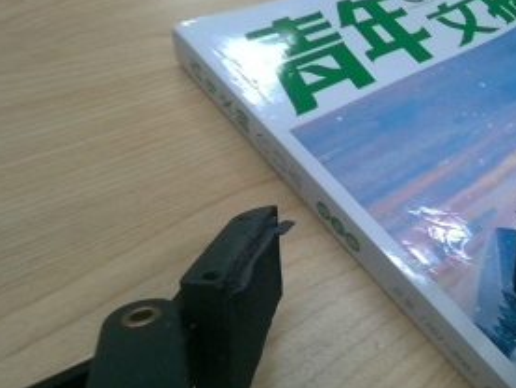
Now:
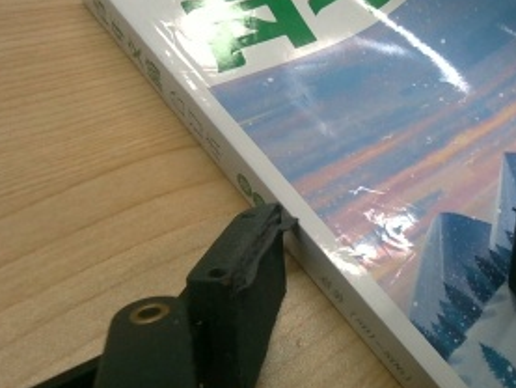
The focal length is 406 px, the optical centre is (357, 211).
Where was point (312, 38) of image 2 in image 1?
[371, 80]
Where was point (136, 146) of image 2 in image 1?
[231, 182]
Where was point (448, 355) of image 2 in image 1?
[509, 353]
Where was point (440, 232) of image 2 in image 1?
[496, 245]
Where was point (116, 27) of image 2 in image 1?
[209, 83]
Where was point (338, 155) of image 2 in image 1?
[401, 182]
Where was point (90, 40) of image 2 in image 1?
[187, 95]
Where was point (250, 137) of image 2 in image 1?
[326, 170]
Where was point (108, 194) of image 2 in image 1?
[213, 223]
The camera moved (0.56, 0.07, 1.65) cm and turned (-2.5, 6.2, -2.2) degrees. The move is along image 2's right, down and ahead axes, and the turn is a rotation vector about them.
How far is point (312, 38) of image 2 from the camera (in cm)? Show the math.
Match in image 1: (371, 80)
Lens distortion: small
With the camera's turn undone = (371, 80) rotated by (2.5, -6.2, 2.2) degrees = (332, 60)
Disparity in y = 60 - 38 = 22 px
Pixels from centre = 60 - 211 = -151 px
Depth = (focal length × move down - pixels from centre × move ahead) / disparity = (406 × 0.07 - (-151) × 1.65) / 22 = (28.42 - (-249.15)) / 22 = 277.57 / 22 = 12.6 cm
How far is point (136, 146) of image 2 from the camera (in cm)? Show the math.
Match in image 1: (231, 182)
Lens distortion: small
With the camera's turn undone = (231, 182) rotated by (2.5, -6.2, 2.2) degrees = (182, 157)
Disparity in x = 182 - 136 = 46 px
Pixels from centre = 182 - 357 = -175 px
Depth = (focal length × move right - pixels from centre × move ahead) / disparity = (406 × 0.56 - (-175) × 1.65) / 46 = (227.36 - (-288.75)) / 46 = 516.11 / 46 = 11.2 cm
